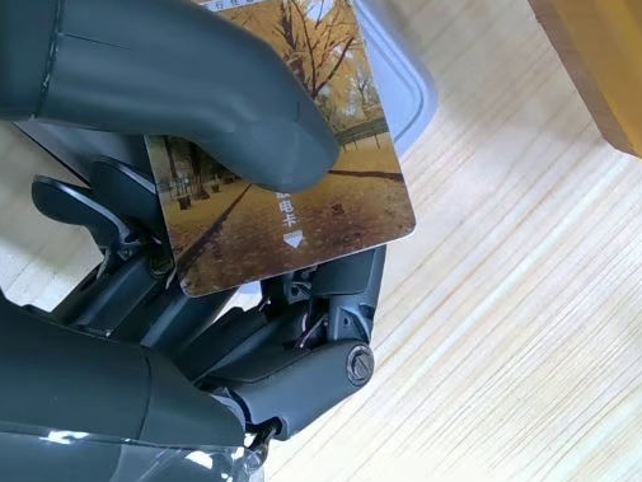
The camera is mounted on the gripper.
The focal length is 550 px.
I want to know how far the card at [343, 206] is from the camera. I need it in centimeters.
13

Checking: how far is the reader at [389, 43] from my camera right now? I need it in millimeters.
165

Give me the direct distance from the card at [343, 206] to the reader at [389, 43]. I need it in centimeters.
7

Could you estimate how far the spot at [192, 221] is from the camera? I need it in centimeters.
13

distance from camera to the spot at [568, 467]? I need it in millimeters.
292

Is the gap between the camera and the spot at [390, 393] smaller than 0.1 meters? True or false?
false

